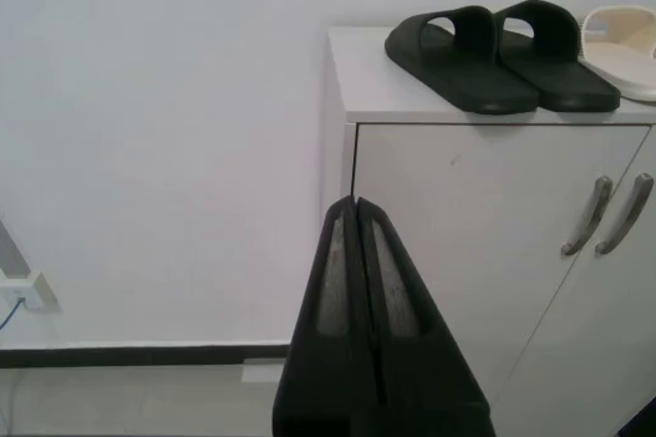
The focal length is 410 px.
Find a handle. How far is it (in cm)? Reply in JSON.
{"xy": [642, 184], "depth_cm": 33.2}
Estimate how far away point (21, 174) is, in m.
0.593
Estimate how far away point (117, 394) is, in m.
0.838
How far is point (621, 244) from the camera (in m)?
0.384
